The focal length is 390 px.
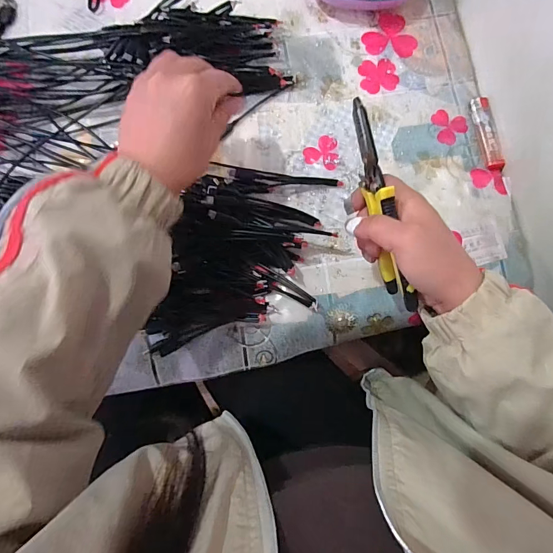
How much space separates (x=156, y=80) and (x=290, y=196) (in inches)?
7.08

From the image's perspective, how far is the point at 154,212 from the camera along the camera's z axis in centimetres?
28.6

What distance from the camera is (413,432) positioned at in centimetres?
31.2

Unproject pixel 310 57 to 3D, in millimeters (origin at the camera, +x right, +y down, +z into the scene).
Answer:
(41, -258, 438)

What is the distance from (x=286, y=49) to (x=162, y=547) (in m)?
0.47

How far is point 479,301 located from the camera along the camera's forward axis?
10.51 inches

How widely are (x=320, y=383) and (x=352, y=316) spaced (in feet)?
0.42

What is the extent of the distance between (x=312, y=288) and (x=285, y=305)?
0.03 meters

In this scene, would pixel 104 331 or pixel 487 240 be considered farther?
pixel 487 240

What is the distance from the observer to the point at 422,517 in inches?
8.96

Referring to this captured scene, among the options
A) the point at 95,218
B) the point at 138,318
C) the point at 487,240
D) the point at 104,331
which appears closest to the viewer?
the point at 95,218

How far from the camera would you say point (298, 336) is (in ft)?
1.35

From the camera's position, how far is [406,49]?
17.03 inches

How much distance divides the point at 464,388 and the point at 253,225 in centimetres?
22.9

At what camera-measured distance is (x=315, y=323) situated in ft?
1.34

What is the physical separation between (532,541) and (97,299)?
28.6cm

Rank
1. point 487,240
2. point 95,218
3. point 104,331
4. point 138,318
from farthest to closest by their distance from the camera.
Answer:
1. point 487,240
2. point 138,318
3. point 104,331
4. point 95,218

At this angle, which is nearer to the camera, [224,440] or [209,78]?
[209,78]

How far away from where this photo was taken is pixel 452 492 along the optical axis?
239 millimetres

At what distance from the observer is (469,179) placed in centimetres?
41.1

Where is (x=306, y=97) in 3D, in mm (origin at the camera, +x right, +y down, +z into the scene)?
(35, -208, 434)

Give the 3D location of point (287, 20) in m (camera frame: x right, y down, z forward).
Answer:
(0.014, -0.306, 0.443)

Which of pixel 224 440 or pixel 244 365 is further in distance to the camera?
pixel 244 365
